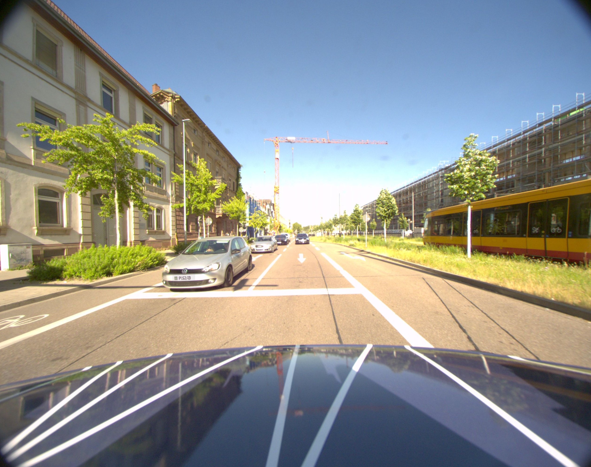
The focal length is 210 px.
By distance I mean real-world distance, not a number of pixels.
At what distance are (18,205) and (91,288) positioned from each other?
22.7 ft

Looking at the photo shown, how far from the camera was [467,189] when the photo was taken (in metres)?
9.32

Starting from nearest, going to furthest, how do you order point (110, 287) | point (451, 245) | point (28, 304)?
point (28, 304), point (110, 287), point (451, 245)

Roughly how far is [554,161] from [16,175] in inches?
2872

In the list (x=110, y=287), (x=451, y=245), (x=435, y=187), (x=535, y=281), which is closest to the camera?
(x=535, y=281)

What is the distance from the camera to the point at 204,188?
56.3 feet

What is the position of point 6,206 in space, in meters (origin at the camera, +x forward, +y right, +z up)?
(9.05, -12.02, 1.11)

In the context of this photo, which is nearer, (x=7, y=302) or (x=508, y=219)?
(x=7, y=302)

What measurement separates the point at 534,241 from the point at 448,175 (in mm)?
4511

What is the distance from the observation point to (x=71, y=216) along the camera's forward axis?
454 inches

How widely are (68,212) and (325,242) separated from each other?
25060 mm

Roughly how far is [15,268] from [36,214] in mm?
2589

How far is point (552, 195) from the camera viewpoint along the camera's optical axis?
337 inches

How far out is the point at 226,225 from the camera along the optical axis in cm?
3486

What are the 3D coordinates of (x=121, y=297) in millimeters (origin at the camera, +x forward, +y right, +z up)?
(5931, -4818, -1764)

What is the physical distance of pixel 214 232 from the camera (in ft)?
96.7

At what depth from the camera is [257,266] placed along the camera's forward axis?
34.9 feet

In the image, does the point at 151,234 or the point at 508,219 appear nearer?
the point at 508,219

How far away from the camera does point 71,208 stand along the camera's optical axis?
454 inches

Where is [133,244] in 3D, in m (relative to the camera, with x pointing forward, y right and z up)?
(15.56, -11.68, -0.80)

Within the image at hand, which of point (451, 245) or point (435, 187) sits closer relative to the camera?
point (451, 245)

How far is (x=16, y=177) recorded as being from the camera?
370 inches

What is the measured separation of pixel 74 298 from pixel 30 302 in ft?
2.53
